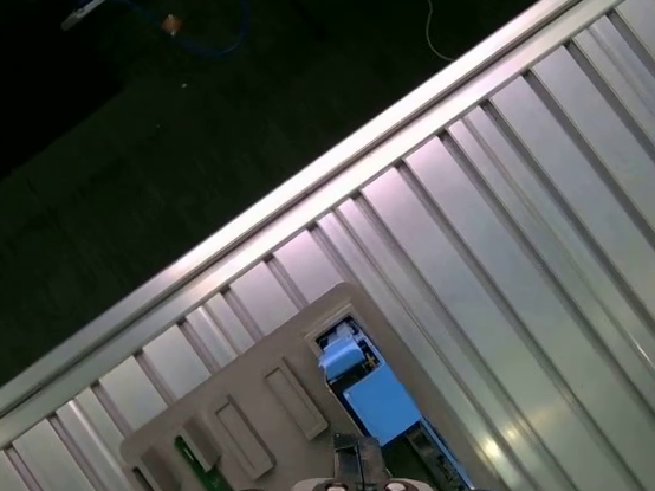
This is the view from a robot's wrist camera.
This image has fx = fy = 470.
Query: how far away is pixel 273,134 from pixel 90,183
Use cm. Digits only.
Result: 46.4
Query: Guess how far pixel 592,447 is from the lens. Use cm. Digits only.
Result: 33.6
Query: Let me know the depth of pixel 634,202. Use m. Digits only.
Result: 0.346
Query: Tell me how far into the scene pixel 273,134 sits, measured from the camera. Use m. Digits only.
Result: 1.139
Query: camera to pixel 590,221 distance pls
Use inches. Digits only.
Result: 13.6
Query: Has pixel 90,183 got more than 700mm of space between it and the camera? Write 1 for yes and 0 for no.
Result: 1
